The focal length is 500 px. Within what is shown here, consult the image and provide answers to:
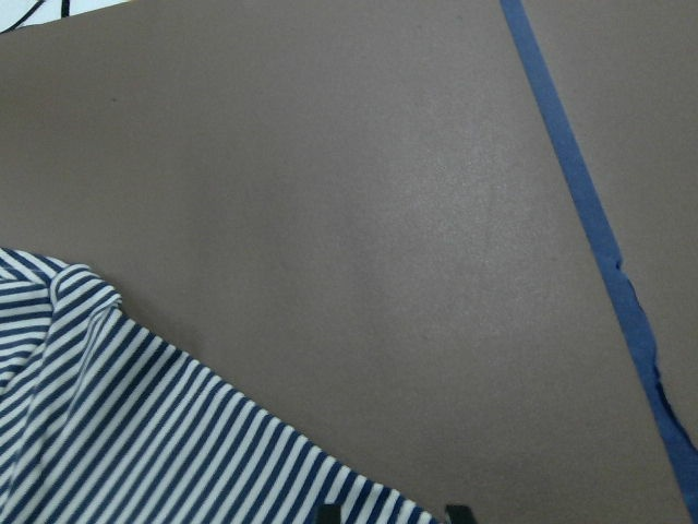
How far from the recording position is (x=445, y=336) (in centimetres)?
19.7

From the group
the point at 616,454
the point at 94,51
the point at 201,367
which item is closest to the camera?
the point at 616,454

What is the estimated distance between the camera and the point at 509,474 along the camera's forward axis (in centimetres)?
17.5

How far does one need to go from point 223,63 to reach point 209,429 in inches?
7.50

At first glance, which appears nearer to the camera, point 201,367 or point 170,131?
point 201,367

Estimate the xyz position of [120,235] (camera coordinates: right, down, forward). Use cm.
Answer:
(-11.0, -1.2, 24.1)

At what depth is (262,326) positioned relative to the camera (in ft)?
0.691

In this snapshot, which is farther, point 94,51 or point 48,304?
point 94,51

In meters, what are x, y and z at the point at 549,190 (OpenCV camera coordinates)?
(0.085, -0.030, 0.215)

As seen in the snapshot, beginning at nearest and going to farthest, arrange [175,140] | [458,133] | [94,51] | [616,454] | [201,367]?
[616,454] < [201,367] < [458,133] < [175,140] < [94,51]

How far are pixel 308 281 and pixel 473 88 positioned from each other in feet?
0.402

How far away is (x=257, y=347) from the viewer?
208 mm

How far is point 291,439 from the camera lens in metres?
0.190

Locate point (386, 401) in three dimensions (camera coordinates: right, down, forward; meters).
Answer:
(0.014, 0.053, 0.191)

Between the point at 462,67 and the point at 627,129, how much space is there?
0.266 feet

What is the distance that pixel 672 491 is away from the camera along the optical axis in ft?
0.542

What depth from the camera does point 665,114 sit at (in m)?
0.221

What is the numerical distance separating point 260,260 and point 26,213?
0.427ft

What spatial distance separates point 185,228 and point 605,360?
0.186 metres

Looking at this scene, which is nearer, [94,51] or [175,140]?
[175,140]

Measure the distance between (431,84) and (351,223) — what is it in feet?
0.274

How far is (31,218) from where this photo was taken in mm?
253

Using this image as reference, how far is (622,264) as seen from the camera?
19.8cm
